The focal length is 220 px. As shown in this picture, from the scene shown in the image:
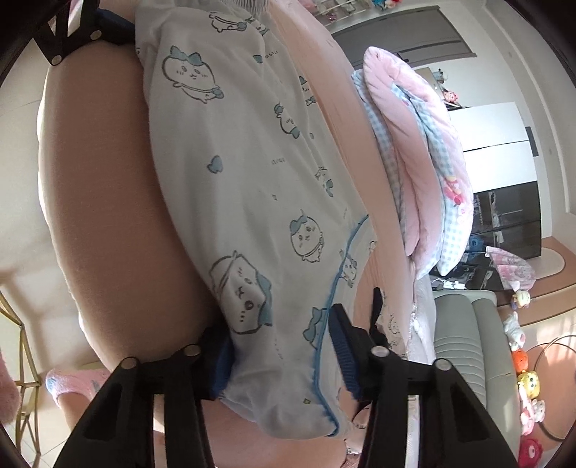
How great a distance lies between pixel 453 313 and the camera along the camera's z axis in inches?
42.51

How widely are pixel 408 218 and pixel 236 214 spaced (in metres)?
0.767

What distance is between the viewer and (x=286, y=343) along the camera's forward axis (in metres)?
0.120

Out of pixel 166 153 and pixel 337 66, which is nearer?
pixel 166 153

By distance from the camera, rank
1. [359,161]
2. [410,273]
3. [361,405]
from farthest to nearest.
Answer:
[410,273] → [359,161] → [361,405]

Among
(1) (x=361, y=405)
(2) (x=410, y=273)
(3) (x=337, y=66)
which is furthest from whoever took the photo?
(2) (x=410, y=273)

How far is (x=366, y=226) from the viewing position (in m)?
0.254

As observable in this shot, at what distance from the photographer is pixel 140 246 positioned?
0.231 ft

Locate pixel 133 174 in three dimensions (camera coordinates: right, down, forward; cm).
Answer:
(-6.2, -3.1, 6.9)

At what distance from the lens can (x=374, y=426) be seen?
0.136ft

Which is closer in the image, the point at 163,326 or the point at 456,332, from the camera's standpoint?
the point at 163,326

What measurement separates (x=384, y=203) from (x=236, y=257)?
52.1 centimetres

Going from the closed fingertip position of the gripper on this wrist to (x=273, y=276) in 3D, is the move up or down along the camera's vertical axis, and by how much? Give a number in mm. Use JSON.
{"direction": "up", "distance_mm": 22}

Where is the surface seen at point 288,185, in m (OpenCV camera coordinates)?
(0.000, -0.043, 0.143)

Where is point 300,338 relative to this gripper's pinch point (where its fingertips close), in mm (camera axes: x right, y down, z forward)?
(6, 18, 1)

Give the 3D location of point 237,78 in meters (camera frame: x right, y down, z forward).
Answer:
(-0.030, -0.101, 0.098)

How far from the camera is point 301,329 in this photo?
0.438ft

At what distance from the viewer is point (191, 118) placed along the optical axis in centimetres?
7.3

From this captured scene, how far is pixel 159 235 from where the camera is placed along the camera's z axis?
7.7 centimetres

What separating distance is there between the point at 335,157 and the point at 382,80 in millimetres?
708

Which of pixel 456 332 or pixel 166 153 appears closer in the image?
pixel 166 153

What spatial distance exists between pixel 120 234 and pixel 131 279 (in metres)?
0.017

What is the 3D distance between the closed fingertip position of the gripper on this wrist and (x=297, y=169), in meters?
0.099

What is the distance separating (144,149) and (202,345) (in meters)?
0.086

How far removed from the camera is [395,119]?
61.5cm

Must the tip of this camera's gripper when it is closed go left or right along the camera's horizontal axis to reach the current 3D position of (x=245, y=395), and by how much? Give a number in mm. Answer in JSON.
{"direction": "left", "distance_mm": 21}

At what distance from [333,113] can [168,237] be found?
0.362 meters
